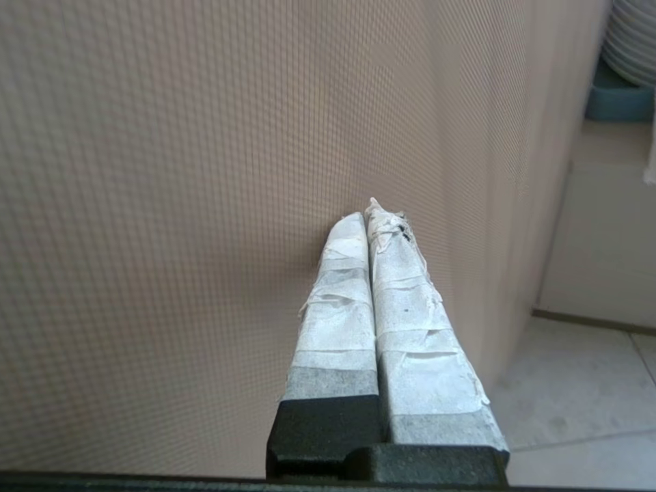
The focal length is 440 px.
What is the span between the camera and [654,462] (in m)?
0.652

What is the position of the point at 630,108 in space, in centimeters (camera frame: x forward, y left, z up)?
(46.8, -32.9, 15.0)

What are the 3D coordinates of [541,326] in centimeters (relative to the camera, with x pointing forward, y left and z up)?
(81.2, -40.0, -15.1)

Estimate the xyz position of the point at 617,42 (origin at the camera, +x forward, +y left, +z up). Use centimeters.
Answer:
(45.2, -30.4, 21.4)

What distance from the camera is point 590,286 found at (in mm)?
676

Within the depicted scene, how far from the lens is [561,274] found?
672mm

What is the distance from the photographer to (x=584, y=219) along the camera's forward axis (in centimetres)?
55.6

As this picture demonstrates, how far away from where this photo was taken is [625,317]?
2.361ft

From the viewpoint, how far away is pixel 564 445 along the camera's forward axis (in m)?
0.693

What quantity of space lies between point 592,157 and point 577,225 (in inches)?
4.59

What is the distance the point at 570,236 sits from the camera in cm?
59.2

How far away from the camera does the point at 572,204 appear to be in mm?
545

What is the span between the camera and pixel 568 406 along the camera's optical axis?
2.371ft
